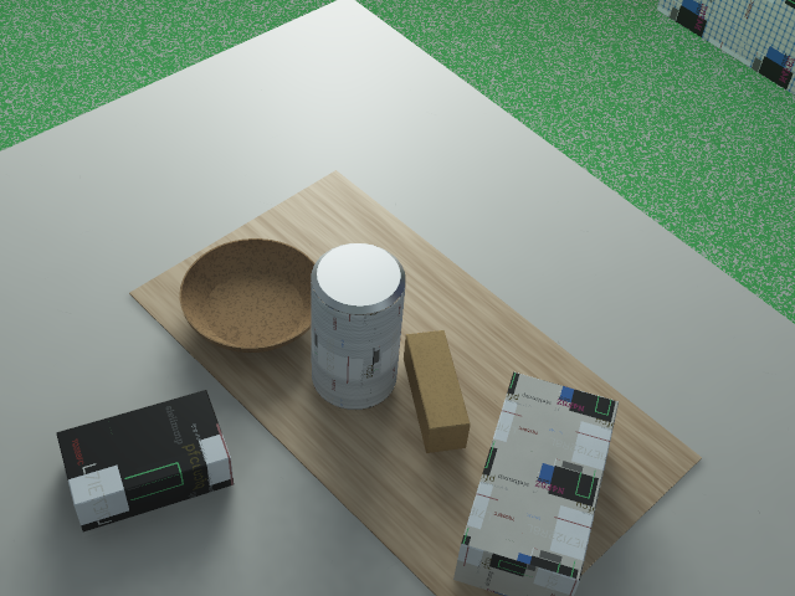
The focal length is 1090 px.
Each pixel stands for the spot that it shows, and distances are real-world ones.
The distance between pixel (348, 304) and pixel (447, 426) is 0.122m.
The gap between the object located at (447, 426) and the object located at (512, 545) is 0.019m.
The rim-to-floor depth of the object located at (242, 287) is 0.022m.
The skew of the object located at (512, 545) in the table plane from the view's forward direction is 14 degrees.
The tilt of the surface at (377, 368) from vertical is 0 degrees.
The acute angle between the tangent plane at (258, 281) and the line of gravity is 90 degrees.
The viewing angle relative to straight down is 41 degrees.
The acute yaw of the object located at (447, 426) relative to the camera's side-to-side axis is 79 degrees.
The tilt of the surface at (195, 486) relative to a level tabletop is 90 degrees.
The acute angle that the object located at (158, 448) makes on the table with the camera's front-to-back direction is 64 degrees.
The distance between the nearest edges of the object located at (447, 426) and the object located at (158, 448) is 0.142m.
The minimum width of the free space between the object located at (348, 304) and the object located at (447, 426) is 0.008m.
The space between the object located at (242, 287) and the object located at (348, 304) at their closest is 0.012m.
